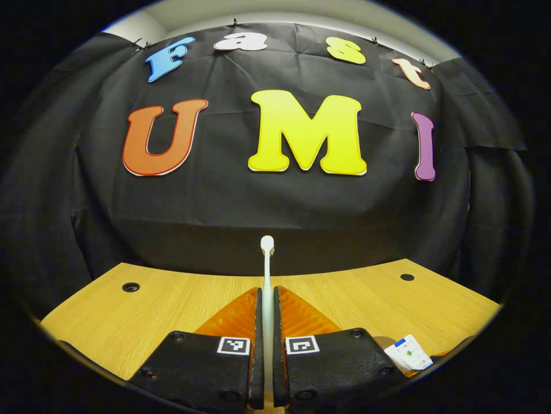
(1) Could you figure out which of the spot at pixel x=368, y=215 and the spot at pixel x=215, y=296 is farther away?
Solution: The farther one is the spot at pixel x=368, y=215.
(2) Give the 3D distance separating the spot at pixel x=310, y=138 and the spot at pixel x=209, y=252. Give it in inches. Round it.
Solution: Somewhere around 17 inches.
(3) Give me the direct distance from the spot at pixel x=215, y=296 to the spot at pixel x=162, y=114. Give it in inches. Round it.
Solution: About 24 inches, straight-line.
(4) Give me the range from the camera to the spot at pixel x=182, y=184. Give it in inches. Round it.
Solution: It's 17 inches away.
